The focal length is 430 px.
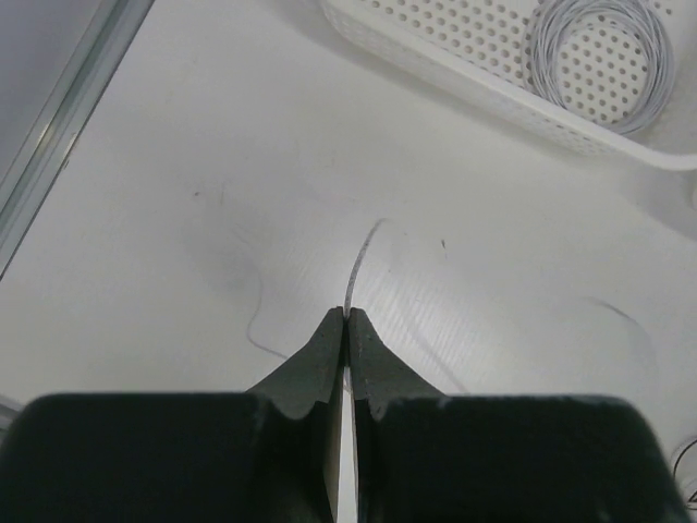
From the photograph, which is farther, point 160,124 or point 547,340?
point 547,340

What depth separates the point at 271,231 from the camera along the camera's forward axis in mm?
348

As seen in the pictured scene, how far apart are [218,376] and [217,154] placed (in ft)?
0.593

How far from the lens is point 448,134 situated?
0.354 m

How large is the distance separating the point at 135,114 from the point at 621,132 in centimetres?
39.8

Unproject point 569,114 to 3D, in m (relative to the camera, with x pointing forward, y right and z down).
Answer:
(0.270, 0.150, -0.102)

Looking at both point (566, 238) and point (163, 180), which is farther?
point (566, 238)

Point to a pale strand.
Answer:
(365,245)

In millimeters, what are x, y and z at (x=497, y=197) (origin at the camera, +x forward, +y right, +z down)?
(359, 135, -64)

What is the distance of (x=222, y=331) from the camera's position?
35.1 cm

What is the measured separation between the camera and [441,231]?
357mm

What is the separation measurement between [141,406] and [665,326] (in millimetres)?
466

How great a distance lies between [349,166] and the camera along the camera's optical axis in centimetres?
35.0

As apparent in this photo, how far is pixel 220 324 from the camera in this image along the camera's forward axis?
13.78 inches

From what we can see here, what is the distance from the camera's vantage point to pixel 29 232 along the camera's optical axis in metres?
0.342

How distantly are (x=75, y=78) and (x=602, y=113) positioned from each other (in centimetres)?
44.0

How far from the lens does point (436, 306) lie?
36.0cm
